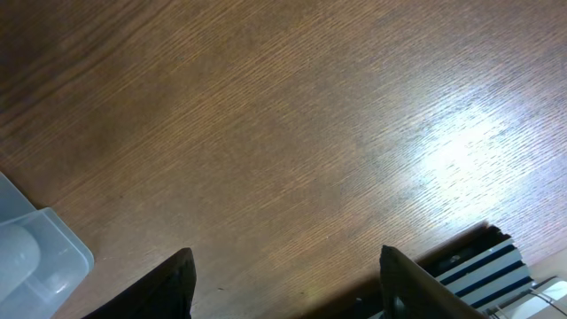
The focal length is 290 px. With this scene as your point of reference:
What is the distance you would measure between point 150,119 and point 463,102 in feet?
0.877

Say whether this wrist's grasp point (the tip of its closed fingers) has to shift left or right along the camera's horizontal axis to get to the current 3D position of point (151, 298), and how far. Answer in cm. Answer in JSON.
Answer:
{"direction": "left", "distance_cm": 3.0}

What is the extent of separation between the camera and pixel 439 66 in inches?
9.25

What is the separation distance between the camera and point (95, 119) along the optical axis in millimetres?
246

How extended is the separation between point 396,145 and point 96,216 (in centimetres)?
28.2

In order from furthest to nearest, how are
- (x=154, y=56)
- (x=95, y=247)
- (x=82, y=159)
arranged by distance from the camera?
(x=95, y=247)
(x=82, y=159)
(x=154, y=56)

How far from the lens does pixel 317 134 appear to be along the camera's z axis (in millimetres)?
248

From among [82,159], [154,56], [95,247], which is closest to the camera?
[154,56]

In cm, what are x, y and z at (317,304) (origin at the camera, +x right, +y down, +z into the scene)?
(3.7, 14.7, 28.9)

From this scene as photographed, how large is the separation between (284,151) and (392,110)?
9.8 cm

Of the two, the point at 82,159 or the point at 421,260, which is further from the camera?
the point at 421,260

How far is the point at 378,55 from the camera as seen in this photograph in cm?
23.3

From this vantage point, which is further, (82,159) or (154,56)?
(82,159)

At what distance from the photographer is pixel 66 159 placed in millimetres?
254

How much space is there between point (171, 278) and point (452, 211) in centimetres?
26.7

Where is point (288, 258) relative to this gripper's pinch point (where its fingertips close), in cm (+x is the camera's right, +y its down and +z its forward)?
(0.7, 6.1, 18.2)

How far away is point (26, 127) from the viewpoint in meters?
0.248

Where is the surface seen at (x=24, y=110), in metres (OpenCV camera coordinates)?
(-0.220, -0.041, 0.244)

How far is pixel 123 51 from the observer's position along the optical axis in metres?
0.233

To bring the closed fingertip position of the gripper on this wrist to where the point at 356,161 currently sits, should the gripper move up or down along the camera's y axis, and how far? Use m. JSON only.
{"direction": "up", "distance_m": 0.032}

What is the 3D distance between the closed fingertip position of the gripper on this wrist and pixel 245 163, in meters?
0.165

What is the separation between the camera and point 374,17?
0.226 metres

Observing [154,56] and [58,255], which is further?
[58,255]

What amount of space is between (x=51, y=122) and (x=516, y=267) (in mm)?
433

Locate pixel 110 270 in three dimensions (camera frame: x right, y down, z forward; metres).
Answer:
(-0.168, 0.110, 0.280)

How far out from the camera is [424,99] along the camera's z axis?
0.791 feet
